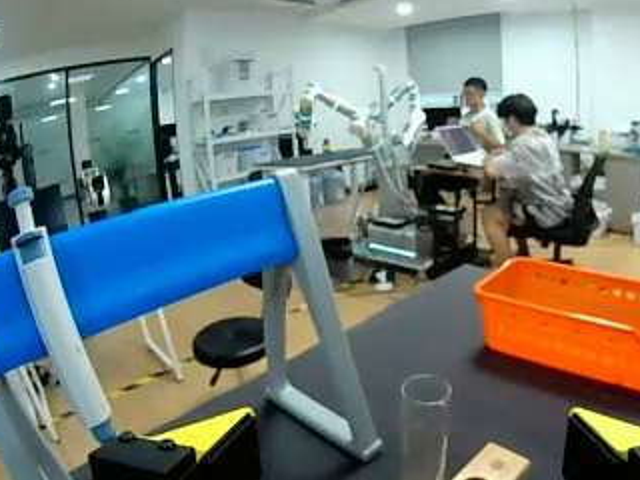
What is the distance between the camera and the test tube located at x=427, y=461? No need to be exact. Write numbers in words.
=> seventeen centimetres
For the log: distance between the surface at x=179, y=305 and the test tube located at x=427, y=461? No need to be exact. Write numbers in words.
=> two hundred eighty-three centimetres
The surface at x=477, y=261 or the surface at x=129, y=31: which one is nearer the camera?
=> the surface at x=477, y=261
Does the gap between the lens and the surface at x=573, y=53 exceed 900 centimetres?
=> no
